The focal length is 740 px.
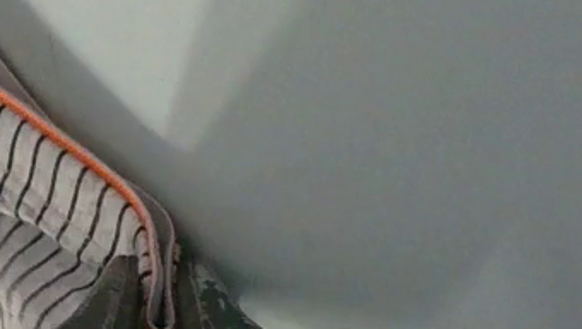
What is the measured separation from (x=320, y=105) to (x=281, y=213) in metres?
0.023

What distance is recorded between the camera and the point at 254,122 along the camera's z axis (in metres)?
0.121

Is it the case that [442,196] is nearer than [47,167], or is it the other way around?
[442,196]

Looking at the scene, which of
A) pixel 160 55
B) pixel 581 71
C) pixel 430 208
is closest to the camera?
pixel 581 71

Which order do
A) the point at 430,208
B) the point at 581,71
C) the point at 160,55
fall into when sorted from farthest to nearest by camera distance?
the point at 160,55
the point at 430,208
the point at 581,71

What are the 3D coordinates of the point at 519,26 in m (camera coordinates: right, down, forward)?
(0.025, -0.015, 0.088)

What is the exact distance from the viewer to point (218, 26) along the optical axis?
4.61 inches

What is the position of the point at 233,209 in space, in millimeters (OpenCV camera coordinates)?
(-11, 8, 134)

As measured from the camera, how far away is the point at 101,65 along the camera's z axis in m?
0.141

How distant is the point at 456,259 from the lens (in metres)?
0.107

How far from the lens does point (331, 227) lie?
0.392ft

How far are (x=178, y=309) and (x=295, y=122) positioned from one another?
0.137 ft

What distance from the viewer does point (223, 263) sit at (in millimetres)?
142

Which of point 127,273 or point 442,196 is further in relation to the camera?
point 127,273

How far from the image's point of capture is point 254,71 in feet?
0.381

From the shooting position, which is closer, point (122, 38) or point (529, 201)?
point (529, 201)

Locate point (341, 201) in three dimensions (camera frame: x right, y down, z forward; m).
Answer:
(0.007, 0.006, 0.116)

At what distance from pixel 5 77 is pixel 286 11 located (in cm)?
8.4

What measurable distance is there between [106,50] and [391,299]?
0.227 feet

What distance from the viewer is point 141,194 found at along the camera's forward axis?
0.145m

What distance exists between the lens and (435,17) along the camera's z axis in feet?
0.307
